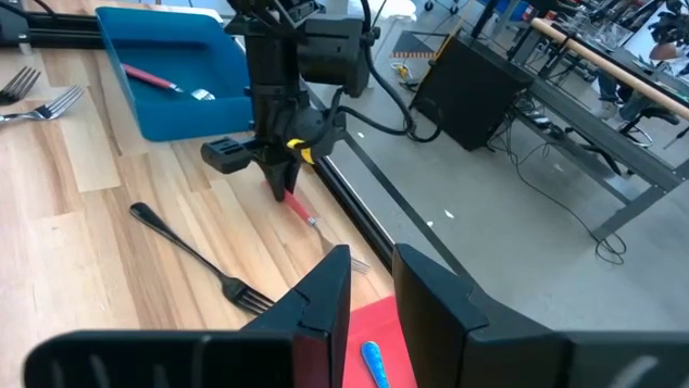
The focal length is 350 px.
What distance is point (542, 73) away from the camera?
2.54 metres

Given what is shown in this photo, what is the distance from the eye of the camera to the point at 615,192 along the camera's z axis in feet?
7.67

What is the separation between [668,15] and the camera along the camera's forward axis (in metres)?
2.36

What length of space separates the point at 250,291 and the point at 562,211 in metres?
2.48

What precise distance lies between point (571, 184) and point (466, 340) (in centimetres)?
305.9

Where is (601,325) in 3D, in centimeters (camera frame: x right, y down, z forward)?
(125.2, 64.1, 170.7)

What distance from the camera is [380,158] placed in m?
2.07

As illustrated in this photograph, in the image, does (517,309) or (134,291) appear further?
(517,309)

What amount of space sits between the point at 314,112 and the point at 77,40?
1.428ft

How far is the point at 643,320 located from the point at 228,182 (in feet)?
7.56

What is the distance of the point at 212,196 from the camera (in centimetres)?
44.5

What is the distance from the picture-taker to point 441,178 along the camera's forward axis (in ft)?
6.96

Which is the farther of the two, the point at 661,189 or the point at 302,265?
the point at 661,189

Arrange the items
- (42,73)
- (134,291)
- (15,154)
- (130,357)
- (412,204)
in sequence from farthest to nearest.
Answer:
(412,204), (42,73), (15,154), (134,291), (130,357)

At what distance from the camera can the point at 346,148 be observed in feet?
6.65

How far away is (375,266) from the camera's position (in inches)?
17.87

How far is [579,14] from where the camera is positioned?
2307 mm

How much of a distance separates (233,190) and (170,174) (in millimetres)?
80

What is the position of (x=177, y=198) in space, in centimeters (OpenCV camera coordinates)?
(-20.3, 0.5, 42.5)

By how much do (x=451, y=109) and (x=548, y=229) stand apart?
971mm

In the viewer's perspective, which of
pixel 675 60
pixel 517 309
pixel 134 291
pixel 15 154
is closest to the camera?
pixel 134 291

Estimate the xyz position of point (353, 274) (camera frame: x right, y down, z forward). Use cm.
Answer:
(1.1, 9.9, 43.4)
